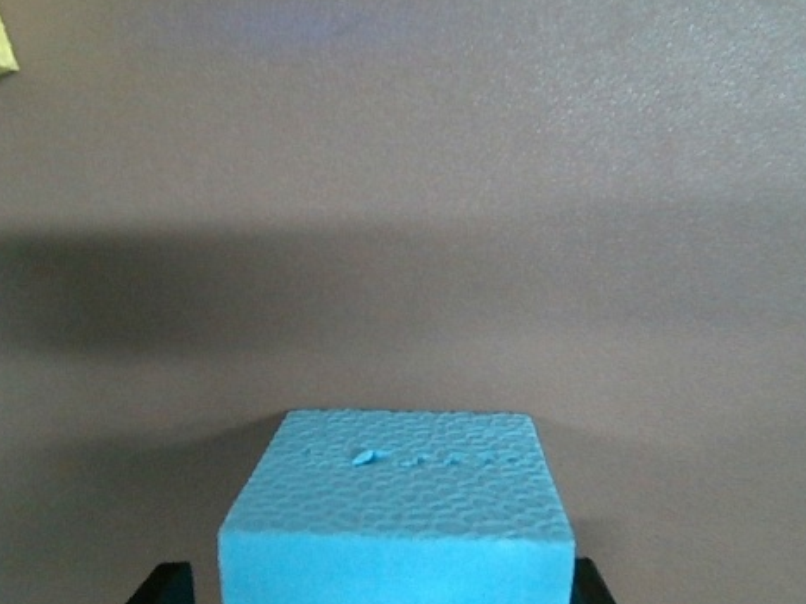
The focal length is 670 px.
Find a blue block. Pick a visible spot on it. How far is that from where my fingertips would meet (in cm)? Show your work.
Where the fingertips would meet: at (377, 572), depth ≈ 16.4 cm
Blue block: at (396, 546), depth ≈ 10.9 cm
Ahead = object depth - fingertip depth = 10.9 - 16.4 = -5.5 cm
Right of the fingertips ≈ 0.7 cm
Down from the fingertips ≈ -2.4 cm
Distance = √(ahead² + right² + down²) = √((-5.5)² + 0.7² + (-2.4)²) = 6.0 cm
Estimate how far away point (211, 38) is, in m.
0.15
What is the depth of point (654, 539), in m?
0.17
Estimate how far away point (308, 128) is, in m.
0.15
